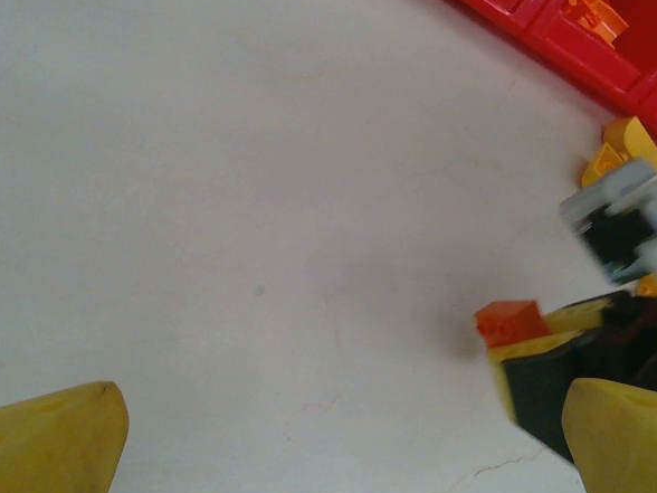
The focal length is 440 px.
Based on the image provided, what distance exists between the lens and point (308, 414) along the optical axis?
239mm

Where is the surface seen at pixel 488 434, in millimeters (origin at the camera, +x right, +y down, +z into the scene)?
(103, 120, 279)

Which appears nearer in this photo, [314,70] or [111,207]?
[111,207]

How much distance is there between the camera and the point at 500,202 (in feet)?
1.035

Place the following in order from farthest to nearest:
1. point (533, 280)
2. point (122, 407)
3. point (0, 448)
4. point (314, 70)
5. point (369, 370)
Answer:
point (533, 280)
point (314, 70)
point (369, 370)
point (122, 407)
point (0, 448)

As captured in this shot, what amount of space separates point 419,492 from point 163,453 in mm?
146

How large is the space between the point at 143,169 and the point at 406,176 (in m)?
0.159

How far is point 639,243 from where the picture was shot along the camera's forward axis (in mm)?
152

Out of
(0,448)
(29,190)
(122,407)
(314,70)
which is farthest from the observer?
(314,70)

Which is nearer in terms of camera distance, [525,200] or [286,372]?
[286,372]

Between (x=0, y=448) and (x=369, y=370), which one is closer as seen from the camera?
(x=0, y=448)

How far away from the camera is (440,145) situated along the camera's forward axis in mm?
304

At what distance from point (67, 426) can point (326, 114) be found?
0.762 ft

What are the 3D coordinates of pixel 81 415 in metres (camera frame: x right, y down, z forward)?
(-0.045, 0.031, 0.081)

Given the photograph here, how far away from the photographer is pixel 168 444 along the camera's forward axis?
0.695 feet

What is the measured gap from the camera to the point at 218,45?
255 millimetres

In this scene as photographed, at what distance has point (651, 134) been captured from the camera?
398mm

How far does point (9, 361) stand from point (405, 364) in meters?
0.200

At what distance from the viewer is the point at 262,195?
0.250m

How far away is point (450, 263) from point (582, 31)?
202mm

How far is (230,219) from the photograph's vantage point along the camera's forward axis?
0.241 metres

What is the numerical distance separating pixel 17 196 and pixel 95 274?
50 mm

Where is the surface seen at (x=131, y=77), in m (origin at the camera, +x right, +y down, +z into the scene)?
(-0.105, -0.090, 0.234)
